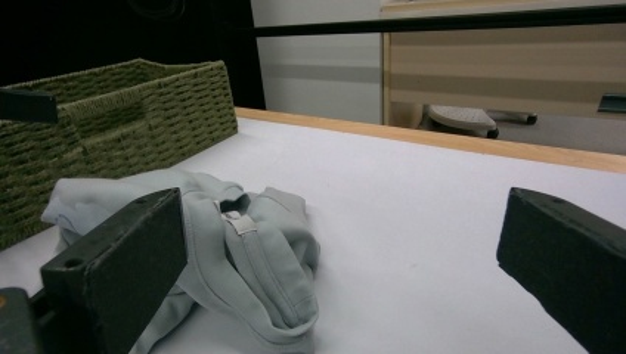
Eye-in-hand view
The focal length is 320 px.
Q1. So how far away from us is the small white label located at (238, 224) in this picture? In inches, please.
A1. around 8.1 in

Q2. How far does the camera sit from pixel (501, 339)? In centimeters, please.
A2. around 19.4 cm

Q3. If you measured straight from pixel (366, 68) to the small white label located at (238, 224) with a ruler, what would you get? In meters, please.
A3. around 1.497 m

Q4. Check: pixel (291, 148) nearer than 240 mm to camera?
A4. nope

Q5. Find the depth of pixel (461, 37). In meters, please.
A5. around 1.292 m

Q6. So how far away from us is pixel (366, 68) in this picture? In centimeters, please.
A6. around 155.9 cm

